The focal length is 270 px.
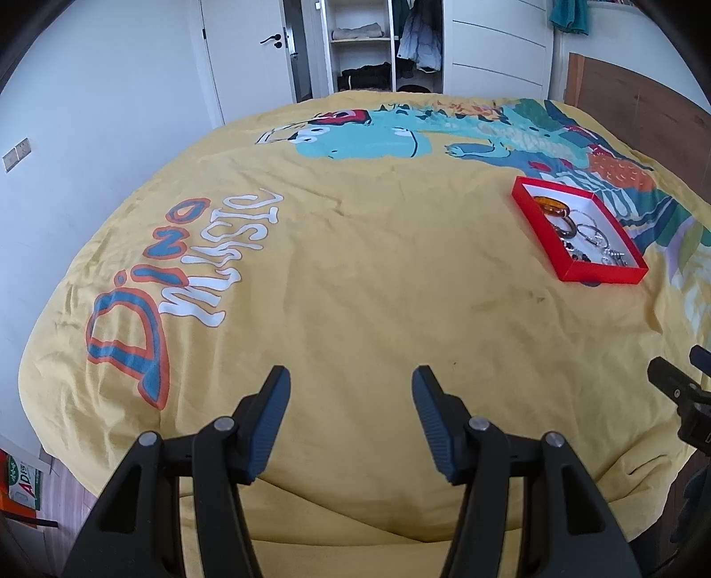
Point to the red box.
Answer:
(599, 271)

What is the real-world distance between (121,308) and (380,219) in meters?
0.386

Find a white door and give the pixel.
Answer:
(249, 49)

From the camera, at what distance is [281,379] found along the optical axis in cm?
10.8

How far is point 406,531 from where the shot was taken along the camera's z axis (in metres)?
0.136

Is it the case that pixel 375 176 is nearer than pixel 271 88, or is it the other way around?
pixel 375 176

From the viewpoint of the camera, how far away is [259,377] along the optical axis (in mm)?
216

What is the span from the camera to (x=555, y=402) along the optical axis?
179mm

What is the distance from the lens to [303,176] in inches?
18.02

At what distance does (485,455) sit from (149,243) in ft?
1.701

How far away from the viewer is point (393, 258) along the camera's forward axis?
1.010ft

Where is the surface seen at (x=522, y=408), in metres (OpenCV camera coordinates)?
(0.142, 0.091, 0.182)

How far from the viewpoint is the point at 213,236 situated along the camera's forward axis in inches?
14.02

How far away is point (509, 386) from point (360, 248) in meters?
0.222

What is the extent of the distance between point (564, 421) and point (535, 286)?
15.9cm

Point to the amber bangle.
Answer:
(552, 205)

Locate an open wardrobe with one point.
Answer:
(369, 45)

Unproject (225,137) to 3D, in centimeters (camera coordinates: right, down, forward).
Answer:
(-44.4, -57.0, 75.8)

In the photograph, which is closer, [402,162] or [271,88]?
[402,162]

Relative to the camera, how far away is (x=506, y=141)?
56.2 centimetres
